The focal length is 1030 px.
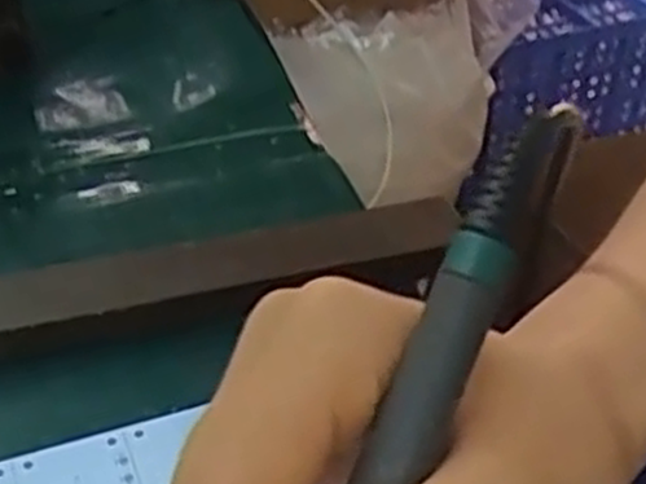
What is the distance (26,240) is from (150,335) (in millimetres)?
81

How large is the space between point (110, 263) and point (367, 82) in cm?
51.6

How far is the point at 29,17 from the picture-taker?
49.9 cm

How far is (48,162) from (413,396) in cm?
29.6

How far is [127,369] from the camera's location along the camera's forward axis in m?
0.351

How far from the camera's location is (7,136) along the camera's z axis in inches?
18.01

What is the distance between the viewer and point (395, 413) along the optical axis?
18.0cm

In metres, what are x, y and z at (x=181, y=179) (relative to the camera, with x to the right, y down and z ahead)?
(-0.060, -0.026, 0.433)

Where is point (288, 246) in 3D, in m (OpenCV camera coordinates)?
(-0.013, 0.002, 0.374)

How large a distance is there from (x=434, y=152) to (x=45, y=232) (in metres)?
0.471

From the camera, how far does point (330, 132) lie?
2.698ft

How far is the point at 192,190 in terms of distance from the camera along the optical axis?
42.6cm

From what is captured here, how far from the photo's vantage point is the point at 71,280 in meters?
0.358

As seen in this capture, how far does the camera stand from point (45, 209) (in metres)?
0.414

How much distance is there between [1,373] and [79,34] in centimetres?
22.5

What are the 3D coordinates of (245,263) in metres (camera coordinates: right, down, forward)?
(-0.028, 0.008, 0.367)

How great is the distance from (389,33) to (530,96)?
367mm

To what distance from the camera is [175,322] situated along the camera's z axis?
357 millimetres
